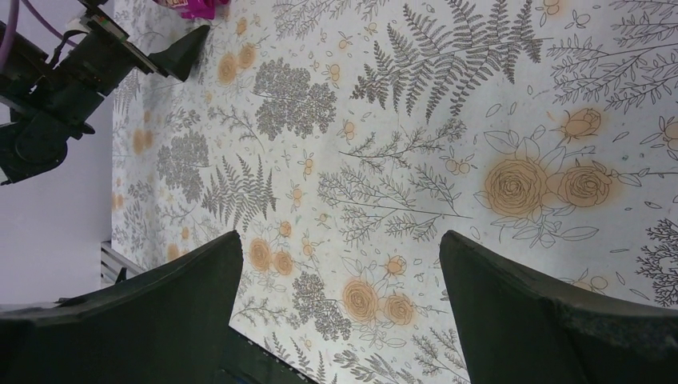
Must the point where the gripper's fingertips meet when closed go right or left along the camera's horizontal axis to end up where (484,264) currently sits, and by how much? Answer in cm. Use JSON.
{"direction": "right", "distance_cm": 4.3}

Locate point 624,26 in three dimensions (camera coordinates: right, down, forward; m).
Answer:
(0.166, -0.100, 0.202)

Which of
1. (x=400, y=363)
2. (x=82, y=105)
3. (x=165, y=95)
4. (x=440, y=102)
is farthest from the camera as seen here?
(x=165, y=95)

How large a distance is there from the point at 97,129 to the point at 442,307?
74.4 centimetres

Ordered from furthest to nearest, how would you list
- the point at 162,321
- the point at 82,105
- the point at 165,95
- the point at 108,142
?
1. the point at 108,142
2. the point at 165,95
3. the point at 82,105
4. the point at 162,321

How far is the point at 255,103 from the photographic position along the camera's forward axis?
0.41 meters

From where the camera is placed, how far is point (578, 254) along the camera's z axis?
0.22m

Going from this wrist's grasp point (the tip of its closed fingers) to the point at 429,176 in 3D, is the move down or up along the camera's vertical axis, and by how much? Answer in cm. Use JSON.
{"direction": "up", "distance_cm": 3.4}

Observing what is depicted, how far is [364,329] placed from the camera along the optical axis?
32.7 centimetres

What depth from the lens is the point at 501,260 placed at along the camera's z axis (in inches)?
4.13

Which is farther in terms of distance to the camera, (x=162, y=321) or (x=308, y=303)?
(x=308, y=303)

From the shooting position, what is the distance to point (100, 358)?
0.206 ft

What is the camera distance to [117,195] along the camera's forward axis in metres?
0.67

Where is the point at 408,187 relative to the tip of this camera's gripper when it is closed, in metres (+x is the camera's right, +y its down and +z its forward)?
(0.056, -0.025, 0.143)

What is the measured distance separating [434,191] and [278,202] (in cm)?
18.4

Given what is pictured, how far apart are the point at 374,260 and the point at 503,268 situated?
0.22 metres

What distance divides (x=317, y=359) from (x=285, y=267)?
0.10m

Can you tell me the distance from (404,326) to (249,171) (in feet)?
0.81

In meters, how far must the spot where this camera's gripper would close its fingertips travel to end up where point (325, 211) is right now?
0.20

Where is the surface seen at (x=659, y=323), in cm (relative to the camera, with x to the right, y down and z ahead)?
(4.2, 1.7, 4.6)

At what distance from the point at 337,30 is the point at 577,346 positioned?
0.33 m

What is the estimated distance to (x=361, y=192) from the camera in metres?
0.32

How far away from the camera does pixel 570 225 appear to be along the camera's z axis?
223 mm

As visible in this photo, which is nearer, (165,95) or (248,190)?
(248,190)

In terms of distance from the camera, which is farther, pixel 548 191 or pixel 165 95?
pixel 165 95

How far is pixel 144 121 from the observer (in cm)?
58.6

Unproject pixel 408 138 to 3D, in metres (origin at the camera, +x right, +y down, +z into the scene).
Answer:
(0.055, -0.049, 0.290)
